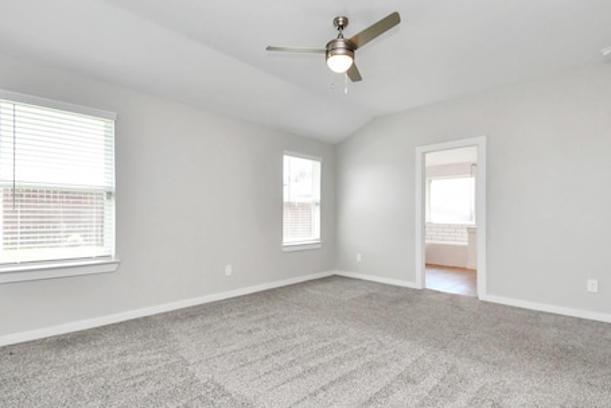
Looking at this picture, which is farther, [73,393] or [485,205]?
[485,205]

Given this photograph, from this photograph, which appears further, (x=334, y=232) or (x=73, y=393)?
(x=334, y=232)

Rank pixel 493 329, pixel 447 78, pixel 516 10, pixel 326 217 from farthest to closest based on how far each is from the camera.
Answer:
1. pixel 326 217
2. pixel 447 78
3. pixel 493 329
4. pixel 516 10

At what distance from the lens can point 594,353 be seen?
2505mm

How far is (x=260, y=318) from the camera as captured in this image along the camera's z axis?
347 centimetres

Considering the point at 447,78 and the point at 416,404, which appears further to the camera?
the point at 447,78

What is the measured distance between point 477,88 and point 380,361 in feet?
11.1

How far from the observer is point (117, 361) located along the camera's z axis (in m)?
2.48

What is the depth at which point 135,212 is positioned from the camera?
3.58 meters

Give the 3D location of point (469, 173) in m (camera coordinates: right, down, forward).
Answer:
(3.57, -0.65, 7.34)

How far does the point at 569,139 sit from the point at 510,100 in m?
0.78

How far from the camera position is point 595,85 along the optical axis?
3392mm

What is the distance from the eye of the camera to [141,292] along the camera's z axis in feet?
11.8

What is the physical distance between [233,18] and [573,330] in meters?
4.02

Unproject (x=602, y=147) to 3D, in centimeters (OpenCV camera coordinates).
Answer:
(297, -56, 334)

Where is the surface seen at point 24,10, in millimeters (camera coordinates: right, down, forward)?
(-2006, -1380, 2546)

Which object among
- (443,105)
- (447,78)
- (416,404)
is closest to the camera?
(416,404)

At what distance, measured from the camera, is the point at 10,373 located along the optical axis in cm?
230

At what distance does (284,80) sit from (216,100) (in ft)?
2.74

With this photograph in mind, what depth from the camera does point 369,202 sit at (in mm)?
5395

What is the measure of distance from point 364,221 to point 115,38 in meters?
3.95

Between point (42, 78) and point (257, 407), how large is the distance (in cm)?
322

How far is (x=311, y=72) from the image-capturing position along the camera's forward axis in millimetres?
3769
